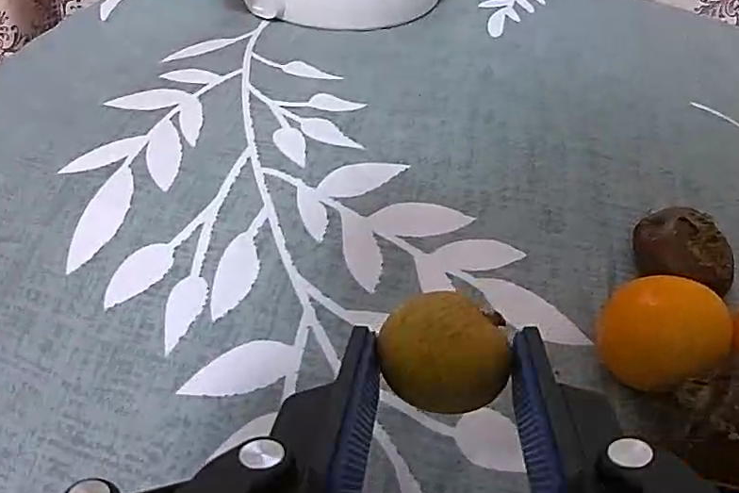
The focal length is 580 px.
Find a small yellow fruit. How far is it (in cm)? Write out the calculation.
Position in the image: (444, 355)
Endpoints: (394, 311), (492, 400)
Size in the image = sqrt((492 - 394)^2 + (400 - 311)^2) = 132 px
True size ≈ 2.8 cm
Depth = focal length * true size / size in the image = 580 * 2.8 / 132 = 12.3 cm
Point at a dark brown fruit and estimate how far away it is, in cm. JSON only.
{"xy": [680, 240], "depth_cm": 20.2}
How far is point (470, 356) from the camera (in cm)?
11.3
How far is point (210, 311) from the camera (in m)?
0.168
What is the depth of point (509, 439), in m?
0.153
